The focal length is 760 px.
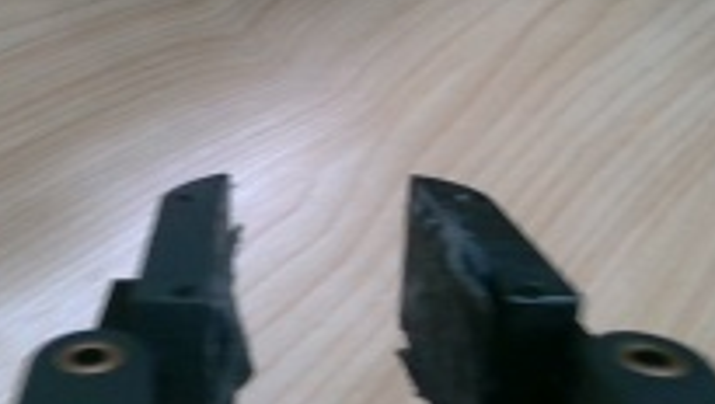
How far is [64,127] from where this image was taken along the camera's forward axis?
17.9 centimetres

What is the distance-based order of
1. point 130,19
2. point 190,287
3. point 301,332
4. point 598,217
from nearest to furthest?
1. point 190,287
2. point 301,332
3. point 130,19
4. point 598,217

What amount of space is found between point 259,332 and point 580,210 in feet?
0.396

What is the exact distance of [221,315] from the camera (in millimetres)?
78

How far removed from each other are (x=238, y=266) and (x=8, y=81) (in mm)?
73

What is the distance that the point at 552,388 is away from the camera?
0.083 m

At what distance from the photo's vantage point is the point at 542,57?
0.921 feet

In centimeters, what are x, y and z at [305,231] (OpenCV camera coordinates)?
(-1.4, 0.8, 19.8)

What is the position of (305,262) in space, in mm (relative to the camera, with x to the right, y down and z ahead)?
(-14, 16, 193)

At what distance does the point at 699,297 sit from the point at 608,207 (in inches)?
1.56

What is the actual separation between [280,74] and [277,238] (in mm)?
54

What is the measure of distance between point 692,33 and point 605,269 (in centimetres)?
14.1

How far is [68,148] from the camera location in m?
0.177

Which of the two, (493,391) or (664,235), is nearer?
(493,391)

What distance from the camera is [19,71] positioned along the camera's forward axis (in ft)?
0.591

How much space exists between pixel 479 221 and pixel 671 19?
0.896 feet

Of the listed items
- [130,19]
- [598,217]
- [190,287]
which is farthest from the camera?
[598,217]

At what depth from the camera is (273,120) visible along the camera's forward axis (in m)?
0.211

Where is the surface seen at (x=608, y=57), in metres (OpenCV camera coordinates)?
(0.091, -0.053, 0.299)

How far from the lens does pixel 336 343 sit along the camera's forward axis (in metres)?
0.186

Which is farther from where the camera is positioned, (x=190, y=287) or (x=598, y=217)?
(x=598, y=217)

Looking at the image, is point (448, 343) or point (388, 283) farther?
point (388, 283)

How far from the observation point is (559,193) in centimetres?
25.0
